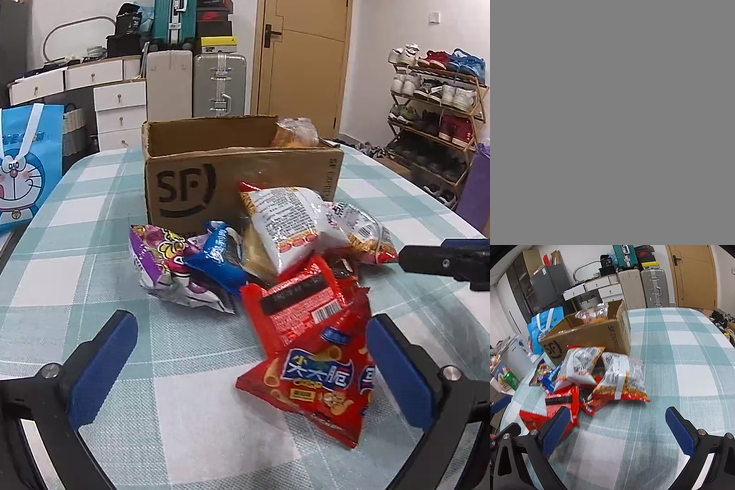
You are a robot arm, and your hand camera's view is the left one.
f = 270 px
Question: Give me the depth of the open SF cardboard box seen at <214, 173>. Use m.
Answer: 0.260 metres

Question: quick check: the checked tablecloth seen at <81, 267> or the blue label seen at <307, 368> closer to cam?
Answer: The blue label

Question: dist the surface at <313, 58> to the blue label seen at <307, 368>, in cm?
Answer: 279.6 centimetres

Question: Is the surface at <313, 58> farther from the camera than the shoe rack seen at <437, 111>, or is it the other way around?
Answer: The surface at <313, 58>

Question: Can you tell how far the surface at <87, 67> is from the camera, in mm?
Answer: 1340 millimetres

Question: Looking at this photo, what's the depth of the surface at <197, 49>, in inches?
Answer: 63.7 inches

